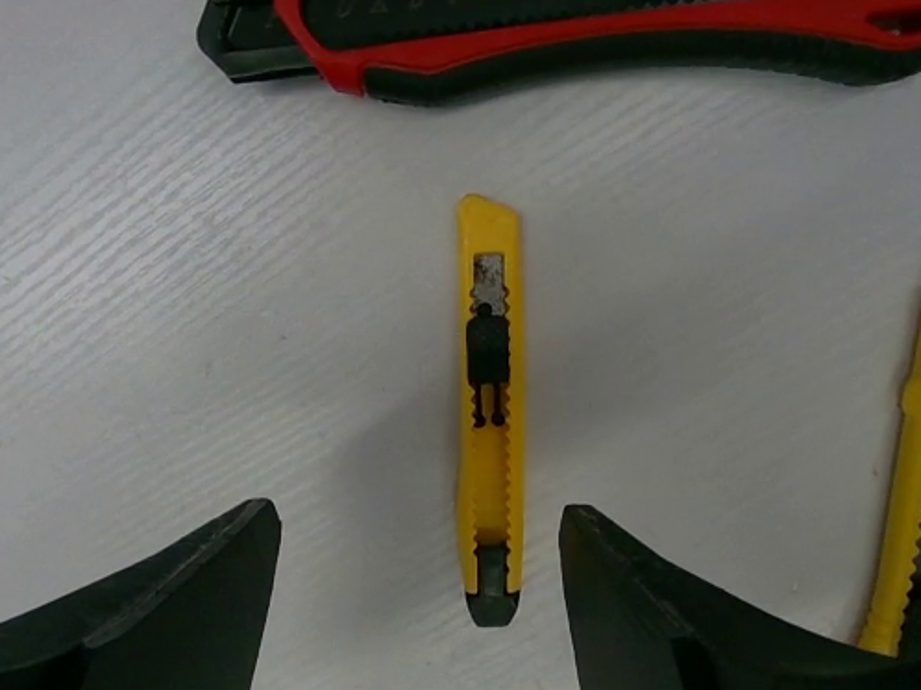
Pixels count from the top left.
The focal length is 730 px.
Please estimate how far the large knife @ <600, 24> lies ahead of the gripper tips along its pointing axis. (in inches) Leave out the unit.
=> 2.3
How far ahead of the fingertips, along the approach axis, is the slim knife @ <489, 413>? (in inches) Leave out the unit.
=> 1.1
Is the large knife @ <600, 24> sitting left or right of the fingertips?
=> right
